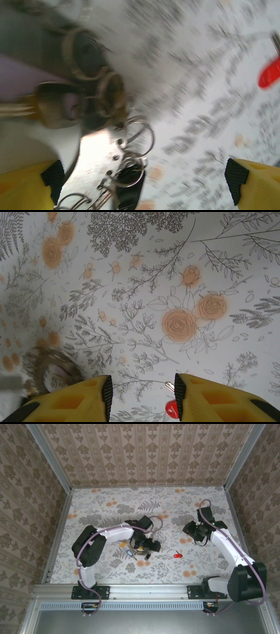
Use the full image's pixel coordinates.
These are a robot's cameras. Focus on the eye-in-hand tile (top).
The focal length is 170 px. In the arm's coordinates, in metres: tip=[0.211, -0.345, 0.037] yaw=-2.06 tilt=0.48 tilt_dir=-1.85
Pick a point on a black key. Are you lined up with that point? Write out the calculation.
Black key: at (132, 193)
Going straight down, the gripper lands at: (128, 146)
Error right in the image ≈ -0.001 m
Error up in the image ≈ -0.039 m
Image right, in the arm's axes = (cos(yaw), sin(yaw)) = (cos(-2.06), sin(-2.06)) = (-0.470, -0.883)
Image up, in the arm's axes = (-sin(yaw), cos(yaw)) = (0.883, -0.470)
Move = error right * image right + error up * image up = -0.001 * (-0.470, -0.883) + (-0.039) * (0.883, -0.470) = (-0.034, 0.019) m
Target = tip + move = (0.211, -0.345) + (-0.034, 0.019) = (0.177, -0.326) m
Distance to move = sqrt((-0.034)^2 + 0.019^2) = 0.039 m
Lined up (within 0.02 m)? 0.039 >= 0.02, so no
